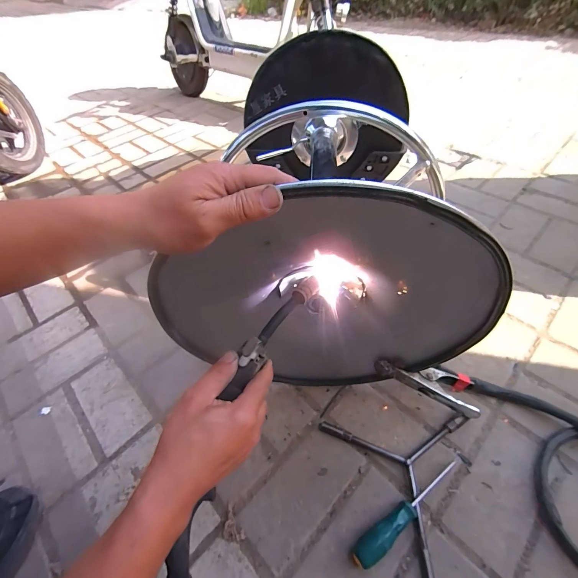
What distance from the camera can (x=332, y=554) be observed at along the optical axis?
0.397 m

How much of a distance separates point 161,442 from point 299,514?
0.937 ft

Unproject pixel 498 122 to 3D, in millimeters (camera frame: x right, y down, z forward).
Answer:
(773, -616, 1125)

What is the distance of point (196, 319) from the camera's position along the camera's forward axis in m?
0.382

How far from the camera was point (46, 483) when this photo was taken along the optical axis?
0.475m

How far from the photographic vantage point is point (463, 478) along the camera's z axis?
0.440 meters

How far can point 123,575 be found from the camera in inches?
7.96

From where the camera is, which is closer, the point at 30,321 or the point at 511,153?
the point at 30,321

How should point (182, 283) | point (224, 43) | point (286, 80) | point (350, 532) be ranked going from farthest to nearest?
point (224, 43), point (286, 80), point (350, 532), point (182, 283)

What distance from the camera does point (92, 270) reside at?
780 millimetres

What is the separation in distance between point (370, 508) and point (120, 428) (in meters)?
0.420

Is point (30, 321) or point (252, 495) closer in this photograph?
point (252, 495)

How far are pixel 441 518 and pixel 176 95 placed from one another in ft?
6.404

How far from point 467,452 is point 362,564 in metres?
0.220

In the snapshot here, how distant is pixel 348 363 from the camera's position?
52.9cm

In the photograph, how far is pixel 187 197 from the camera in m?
0.206

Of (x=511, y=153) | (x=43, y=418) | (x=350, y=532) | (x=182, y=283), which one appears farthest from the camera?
(x=511, y=153)

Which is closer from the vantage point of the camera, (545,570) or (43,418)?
(545,570)

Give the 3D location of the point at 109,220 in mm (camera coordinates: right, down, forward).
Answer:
(-126, -48, 214)

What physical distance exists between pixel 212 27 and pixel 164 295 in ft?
4.887

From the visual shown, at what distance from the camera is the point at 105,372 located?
23.52 inches

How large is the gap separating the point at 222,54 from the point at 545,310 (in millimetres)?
1447

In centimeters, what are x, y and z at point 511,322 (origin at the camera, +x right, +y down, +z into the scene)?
(43.2, 6.5, 59.2)
